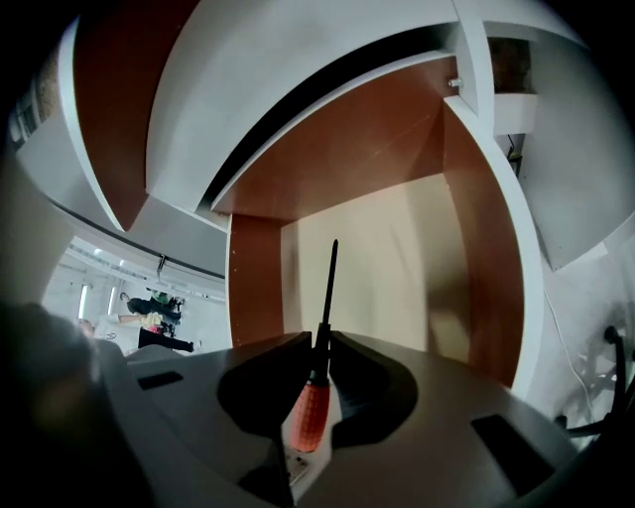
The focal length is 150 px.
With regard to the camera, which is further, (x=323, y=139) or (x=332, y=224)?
(x=332, y=224)

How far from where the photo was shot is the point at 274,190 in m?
0.168

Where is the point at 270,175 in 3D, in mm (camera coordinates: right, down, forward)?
(-53, -88, 141)

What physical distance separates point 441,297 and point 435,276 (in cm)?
2.3

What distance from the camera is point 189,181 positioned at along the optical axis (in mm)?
119

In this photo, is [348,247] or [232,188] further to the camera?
[348,247]

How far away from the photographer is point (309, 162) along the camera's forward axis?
128mm

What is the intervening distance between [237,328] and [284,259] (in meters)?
0.147

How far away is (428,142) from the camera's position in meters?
0.095

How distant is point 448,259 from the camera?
0.127 m

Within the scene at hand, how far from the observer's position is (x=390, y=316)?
0.162 m

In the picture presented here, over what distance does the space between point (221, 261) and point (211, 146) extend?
1.703 ft

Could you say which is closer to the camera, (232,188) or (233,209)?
(232,188)

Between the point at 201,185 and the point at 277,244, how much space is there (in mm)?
169

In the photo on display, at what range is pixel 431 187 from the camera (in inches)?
5.46

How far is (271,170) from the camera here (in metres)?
0.134

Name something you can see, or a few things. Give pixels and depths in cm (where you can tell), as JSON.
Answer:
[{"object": "open wooden drawer", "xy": [386, 249], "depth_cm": 17.2}, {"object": "screwdriver", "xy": [314, 412]}]

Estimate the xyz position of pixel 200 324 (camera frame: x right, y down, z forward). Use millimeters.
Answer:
(-2334, 1293, 2322)
